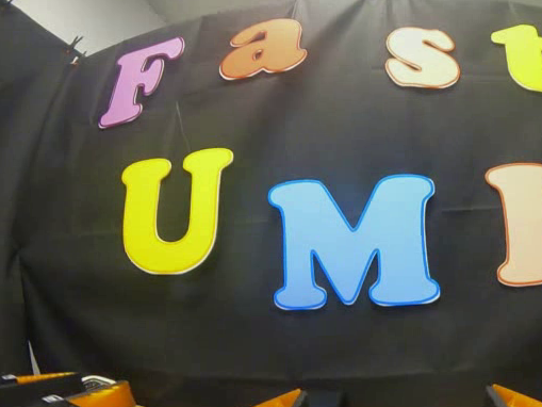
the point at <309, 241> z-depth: 684 millimeters.
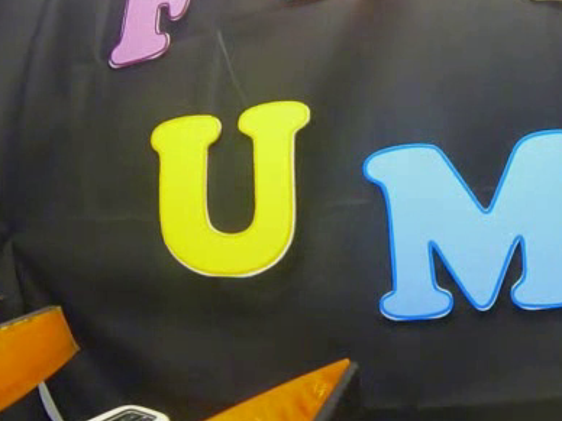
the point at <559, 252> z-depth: 562 millimeters.
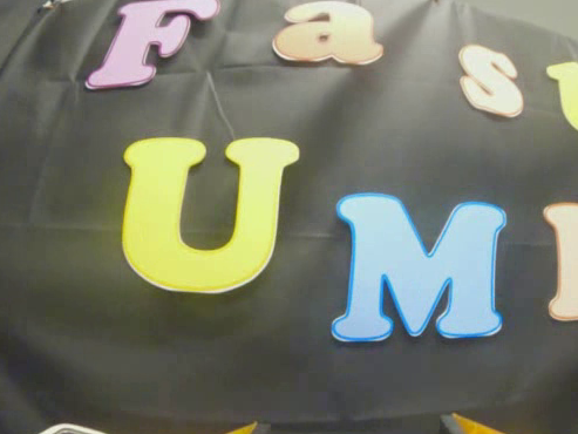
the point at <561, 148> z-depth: 753 millimeters.
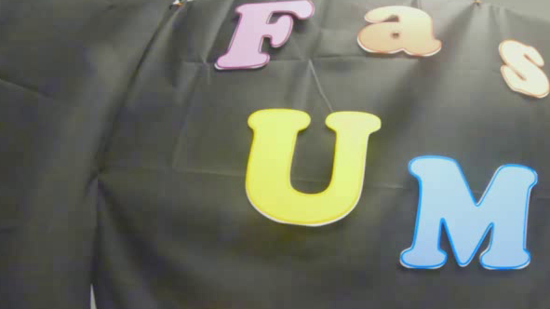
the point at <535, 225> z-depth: 519 millimeters.
